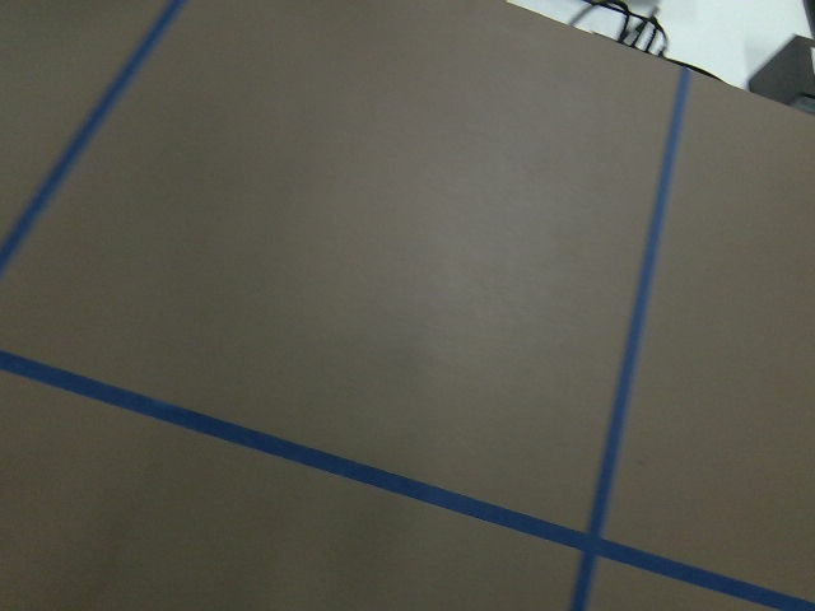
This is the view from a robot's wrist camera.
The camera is 35.5 centimeters above the tabletop.
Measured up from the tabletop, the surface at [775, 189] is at 0.0 centimeters.
